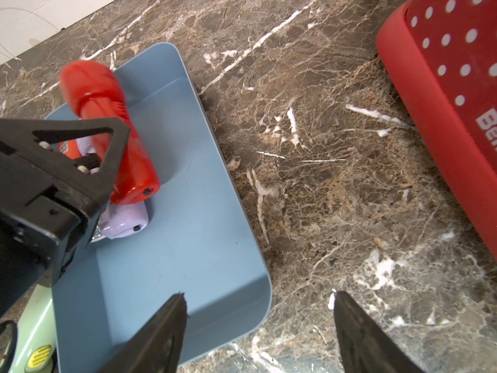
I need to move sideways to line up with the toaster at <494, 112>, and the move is 13.4 cm to the right.
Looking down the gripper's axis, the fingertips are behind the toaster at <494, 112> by 6.3 cm.
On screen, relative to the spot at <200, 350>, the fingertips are higher.
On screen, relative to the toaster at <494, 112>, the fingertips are lower.
